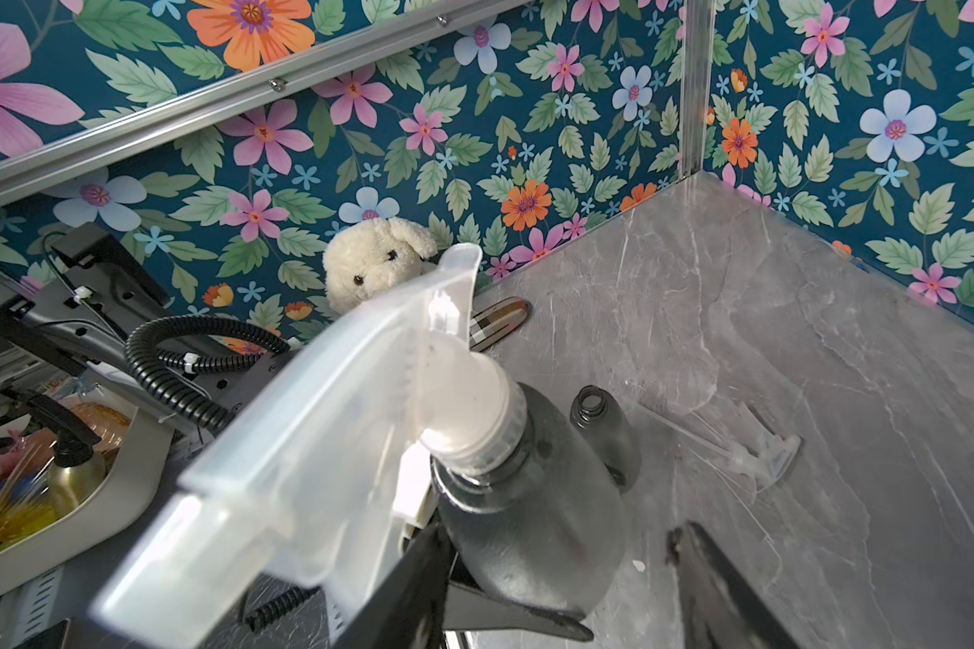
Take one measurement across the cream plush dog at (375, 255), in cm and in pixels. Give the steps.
True size ~ 14.9 cm
Opposite edges: (326, 280), (427, 229)
Size in the image = sqrt((427 - 326)**2 + (280 - 229)**2) = 113 px
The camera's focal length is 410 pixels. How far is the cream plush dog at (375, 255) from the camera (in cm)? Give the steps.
Depth = focal length * true size / size in the image = 410 * 14.9 / 113 = 54.1 cm
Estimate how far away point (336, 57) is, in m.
0.487
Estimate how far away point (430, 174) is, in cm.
64.6
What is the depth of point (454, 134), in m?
0.629
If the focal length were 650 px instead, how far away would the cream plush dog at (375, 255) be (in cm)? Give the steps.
Depth = focal length * true size / size in the image = 650 * 14.9 / 113 = 85.7 cm
